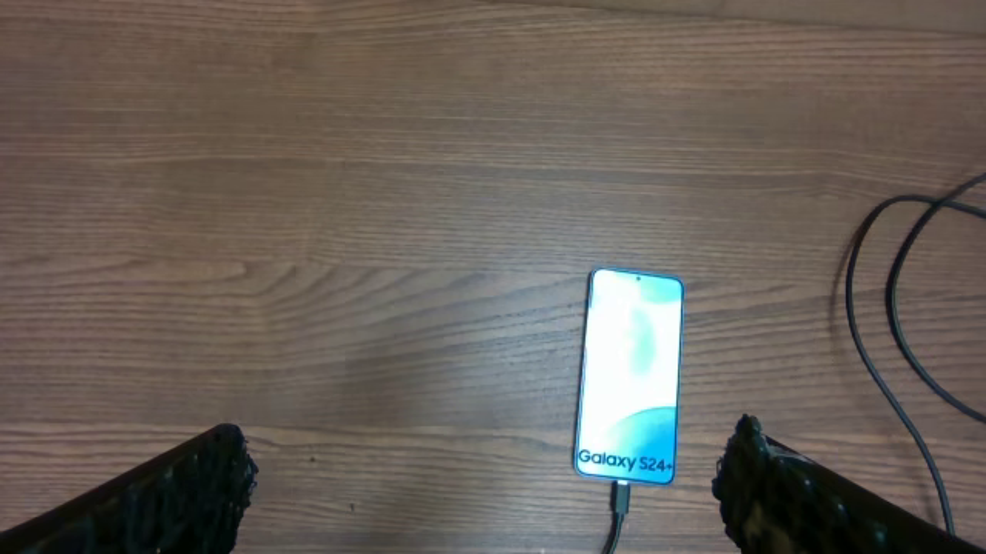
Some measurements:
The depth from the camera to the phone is 39.3cm.
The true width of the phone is 7.4cm.
